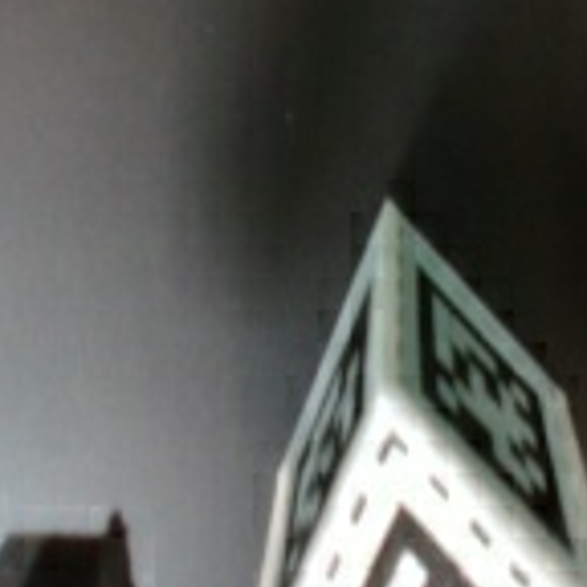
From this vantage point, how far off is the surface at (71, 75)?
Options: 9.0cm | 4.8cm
9.0cm
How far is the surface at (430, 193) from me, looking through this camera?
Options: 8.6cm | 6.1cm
8.6cm
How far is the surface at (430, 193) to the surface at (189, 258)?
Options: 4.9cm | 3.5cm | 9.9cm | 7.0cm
3.5cm
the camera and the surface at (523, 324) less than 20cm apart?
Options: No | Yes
Yes
